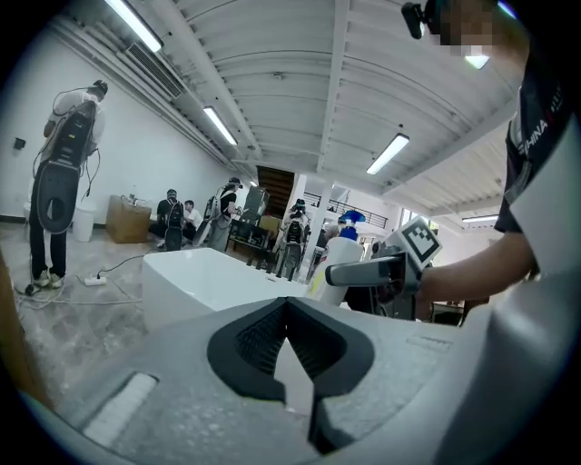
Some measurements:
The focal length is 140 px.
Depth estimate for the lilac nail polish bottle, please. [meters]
There isn't a lilac nail polish bottle in this view.
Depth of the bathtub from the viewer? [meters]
0.7 m
